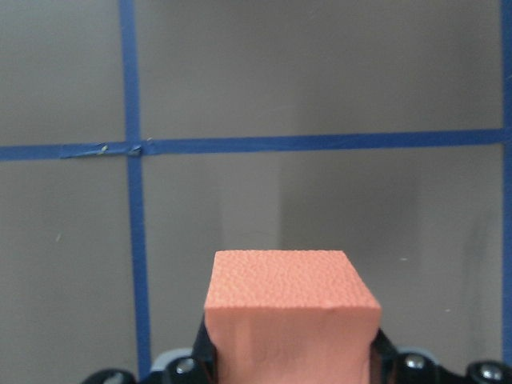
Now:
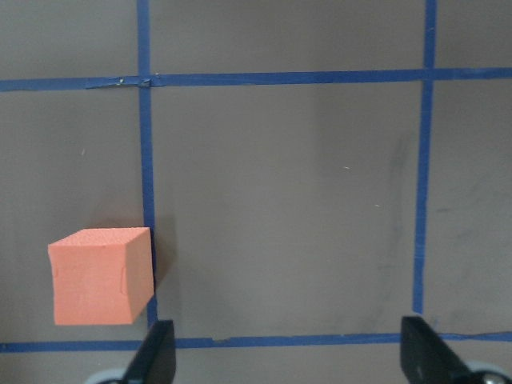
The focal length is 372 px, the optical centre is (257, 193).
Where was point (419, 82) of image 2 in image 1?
[499, 145]
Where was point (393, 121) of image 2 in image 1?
[463, 197]
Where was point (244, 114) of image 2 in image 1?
[262, 189]
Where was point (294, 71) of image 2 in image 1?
[328, 133]
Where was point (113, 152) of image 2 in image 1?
[94, 238]
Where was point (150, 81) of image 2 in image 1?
[140, 148]
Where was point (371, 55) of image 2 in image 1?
[432, 111]
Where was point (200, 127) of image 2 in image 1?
[204, 206]
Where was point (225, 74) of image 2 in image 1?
[236, 138]
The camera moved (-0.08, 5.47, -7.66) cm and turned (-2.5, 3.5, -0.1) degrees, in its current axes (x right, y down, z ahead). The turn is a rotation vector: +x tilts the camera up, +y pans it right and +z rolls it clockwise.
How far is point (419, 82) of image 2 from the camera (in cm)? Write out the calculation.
Match in image 1: (499, 145)
Lens distortion: small
Without the rotation = (499, 145) rotated by (2.5, -3.5, 0.1) degrees = (469, 131)
Shift in x = 469 - 419 = 50 px
Pixels from centre = 469 - 257 = 212 px
Depth = (focal length * move right - pixels from centre * move ahead) / shift = (372 * (-0.08) - 212 * (-7.66)) / 50 = (-29.76 - (-1623.92)) / 50 = 1594.16 / 50 = 31.9 cm
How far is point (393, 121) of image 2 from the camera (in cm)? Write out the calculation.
Match in image 1: (463, 197)
Lens distortion: small
Without the rotation = (463, 197) rotated by (2.5, -3.5, 0.1) degrees = (434, 181)
Shift in y = 181 - 121 = 60 px
Pixels from centre = 181 - 193 = -12 px
Depth = (focal length * move down - pixels from centre * move ahead) / shift = (372 * 5.47 - (-12) * (-7.66)) / 60 = (2034.84 - 91.92) / 60 = 1942.92 / 60 = 32.4 cm
